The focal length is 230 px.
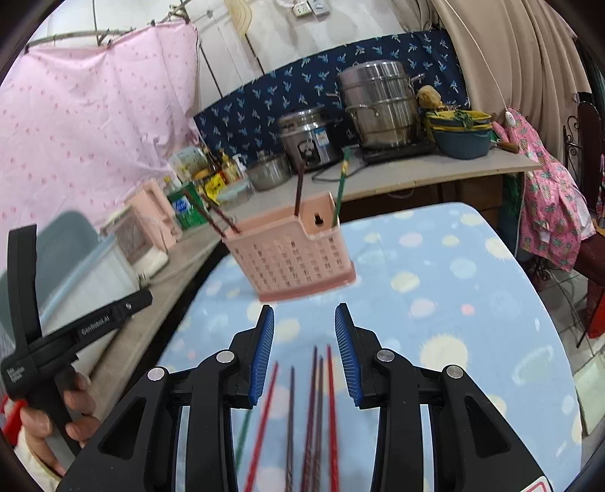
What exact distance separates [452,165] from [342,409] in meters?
0.705

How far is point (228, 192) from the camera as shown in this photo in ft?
2.909

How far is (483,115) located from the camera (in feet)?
1.688

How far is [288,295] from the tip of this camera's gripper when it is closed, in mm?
285

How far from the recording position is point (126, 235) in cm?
66.3

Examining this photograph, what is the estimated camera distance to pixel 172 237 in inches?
29.32

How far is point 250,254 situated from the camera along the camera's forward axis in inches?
14.82

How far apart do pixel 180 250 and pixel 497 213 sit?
3.719ft

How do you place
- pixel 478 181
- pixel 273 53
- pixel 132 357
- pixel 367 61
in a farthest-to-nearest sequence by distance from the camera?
1. pixel 273 53
2. pixel 367 61
3. pixel 478 181
4. pixel 132 357

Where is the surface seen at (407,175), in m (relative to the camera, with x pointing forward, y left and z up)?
(0.608, -0.300, 0.229)

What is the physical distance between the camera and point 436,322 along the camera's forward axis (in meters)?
0.264

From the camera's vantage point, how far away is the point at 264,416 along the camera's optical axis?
243mm

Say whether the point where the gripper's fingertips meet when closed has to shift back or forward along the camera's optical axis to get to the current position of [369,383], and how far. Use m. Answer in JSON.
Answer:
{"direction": "back", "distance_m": 0.062}

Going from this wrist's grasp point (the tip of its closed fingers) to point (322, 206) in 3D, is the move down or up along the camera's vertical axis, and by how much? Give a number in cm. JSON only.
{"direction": "up", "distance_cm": 11.4}

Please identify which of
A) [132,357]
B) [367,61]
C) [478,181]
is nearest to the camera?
[132,357]

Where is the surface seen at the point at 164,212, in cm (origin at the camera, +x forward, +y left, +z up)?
(70.5, 48.6, 14.4)

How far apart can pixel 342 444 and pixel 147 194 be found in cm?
83.3

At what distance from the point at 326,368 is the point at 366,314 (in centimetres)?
9.9

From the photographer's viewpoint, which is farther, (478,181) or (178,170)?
(178,170)

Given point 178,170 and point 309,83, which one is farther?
point 178,170

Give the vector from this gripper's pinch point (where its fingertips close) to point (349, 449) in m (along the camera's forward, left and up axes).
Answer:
(0.049, -0.047, -0.168)

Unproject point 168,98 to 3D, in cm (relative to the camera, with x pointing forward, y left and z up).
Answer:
(83.4, 67.8, 77.9)

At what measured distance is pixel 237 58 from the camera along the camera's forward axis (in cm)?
92.2

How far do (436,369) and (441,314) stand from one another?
82 mm

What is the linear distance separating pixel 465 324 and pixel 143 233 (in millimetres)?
853

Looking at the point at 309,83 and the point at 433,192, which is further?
the point at 309,83

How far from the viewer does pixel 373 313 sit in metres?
0.321
